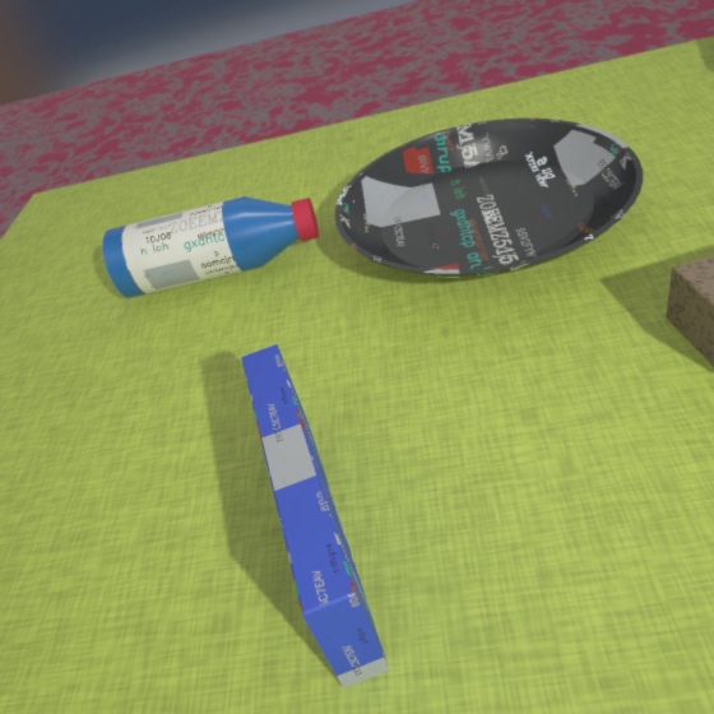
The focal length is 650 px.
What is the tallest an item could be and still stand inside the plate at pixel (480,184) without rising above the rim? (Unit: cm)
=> 2.1 centimetres
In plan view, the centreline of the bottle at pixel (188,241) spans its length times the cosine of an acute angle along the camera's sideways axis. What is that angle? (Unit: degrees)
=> 4 degrees
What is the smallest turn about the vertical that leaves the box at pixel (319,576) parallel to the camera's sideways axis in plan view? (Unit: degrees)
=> 74 degrees
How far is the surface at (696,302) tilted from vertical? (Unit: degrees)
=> 0 degrees
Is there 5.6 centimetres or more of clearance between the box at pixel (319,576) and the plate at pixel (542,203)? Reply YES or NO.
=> YES
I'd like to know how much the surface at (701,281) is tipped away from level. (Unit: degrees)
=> 1 degree
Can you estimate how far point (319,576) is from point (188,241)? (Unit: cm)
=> 30.8 centimetres
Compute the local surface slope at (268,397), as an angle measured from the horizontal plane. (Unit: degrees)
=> 0 degrees
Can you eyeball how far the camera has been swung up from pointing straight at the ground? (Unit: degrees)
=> 50 degrees
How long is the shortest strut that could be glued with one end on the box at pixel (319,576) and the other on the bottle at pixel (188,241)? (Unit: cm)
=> 15.9 centimetres
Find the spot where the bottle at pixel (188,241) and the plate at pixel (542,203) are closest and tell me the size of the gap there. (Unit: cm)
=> 1.6 centimetres
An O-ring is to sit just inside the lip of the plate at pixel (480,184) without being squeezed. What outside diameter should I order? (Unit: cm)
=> 20.4 centimetres
